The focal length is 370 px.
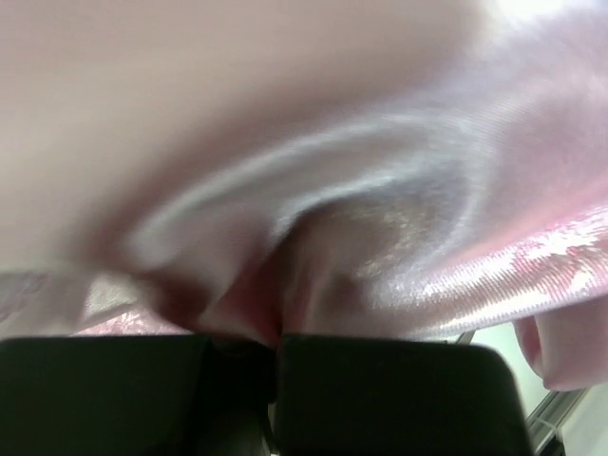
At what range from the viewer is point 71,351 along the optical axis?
3.4 cm

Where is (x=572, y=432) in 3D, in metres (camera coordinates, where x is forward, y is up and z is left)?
(0.463, -0.252, -0.336)

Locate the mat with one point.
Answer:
(380, 237)

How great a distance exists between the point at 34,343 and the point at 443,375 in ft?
0.123

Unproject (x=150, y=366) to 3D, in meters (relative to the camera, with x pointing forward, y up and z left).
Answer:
(0.033, -0.012, 0.014)

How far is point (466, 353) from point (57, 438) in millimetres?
35

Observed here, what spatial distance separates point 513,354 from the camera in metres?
0.389

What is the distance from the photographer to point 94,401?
31mm

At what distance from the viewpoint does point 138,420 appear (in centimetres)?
3.1

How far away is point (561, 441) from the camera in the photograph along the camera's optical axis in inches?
17.74

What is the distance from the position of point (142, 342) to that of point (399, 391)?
23 millimetres

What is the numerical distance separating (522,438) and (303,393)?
1.8cm

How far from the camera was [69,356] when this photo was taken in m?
0.033

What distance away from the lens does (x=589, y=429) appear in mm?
487

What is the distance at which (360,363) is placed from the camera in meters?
0.033
